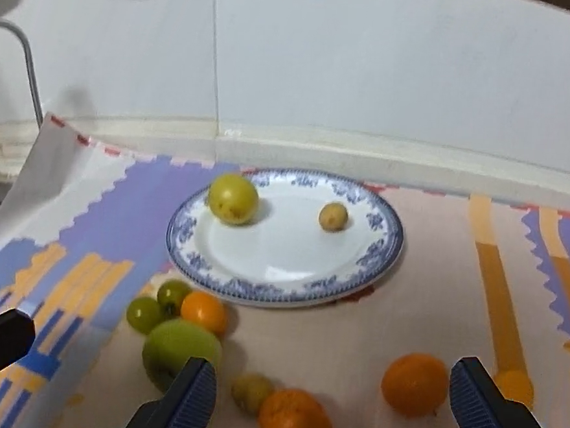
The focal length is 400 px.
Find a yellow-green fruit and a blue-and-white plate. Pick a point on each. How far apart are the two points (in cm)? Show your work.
Yellow-green fruit: pixel (231, 194), depth ≈ 35.4 cm
Blue-and-white plate: pixel (271, 261), depth ≈ 34.1 cm
Gap across the image ≈ 7.2 cm
Depth gap = 35.4 - 34.1 = 1.3 cm
Distance = √(gap across the image² + depth gap²) = √(7.2² + 1.3²) = 7.3 cm
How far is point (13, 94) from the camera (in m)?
0.471
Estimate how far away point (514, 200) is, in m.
0.431
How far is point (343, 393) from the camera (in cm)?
24.3
